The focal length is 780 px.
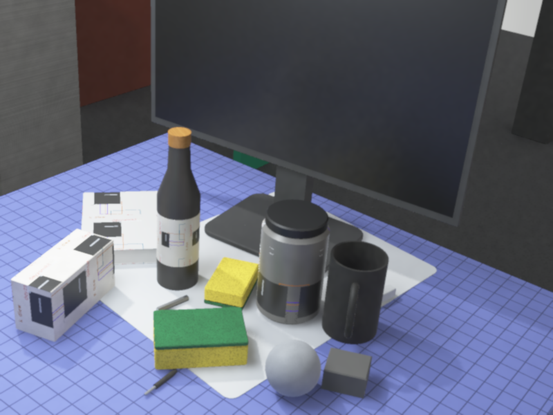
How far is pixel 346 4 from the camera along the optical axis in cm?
104.2

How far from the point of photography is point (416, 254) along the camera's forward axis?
123.7 cm

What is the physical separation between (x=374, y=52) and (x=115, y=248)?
0.464 metres

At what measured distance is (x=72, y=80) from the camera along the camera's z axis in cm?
245.9

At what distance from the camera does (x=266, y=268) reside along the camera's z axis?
102.2 cm

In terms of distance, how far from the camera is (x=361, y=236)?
125.5 centimetres

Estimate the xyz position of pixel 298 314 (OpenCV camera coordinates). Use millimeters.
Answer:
(30, 143, 1039)

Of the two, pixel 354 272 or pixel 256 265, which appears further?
pixel 256 265

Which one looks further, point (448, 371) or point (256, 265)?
point (256, 265)

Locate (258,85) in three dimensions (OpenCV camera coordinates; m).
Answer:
(-0.027, -0.184, 1.171)

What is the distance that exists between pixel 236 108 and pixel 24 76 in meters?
1.314

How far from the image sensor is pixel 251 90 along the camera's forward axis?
118.2 cm

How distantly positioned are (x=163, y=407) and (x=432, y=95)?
1.709 feet

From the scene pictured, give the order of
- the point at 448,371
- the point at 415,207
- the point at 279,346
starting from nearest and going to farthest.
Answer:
the point at 279,346, the point at 448,371, the point at 415,207

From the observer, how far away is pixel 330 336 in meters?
1.034

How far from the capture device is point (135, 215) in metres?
1.227

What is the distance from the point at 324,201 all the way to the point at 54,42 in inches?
52.32

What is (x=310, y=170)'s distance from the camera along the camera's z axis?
1.179m

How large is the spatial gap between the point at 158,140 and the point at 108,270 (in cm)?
52.5

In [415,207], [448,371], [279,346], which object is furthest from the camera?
[415,207]

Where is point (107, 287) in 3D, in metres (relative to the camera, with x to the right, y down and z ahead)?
(-0.235, 0.111, 1.080)

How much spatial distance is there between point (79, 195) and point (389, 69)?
0.587 metres
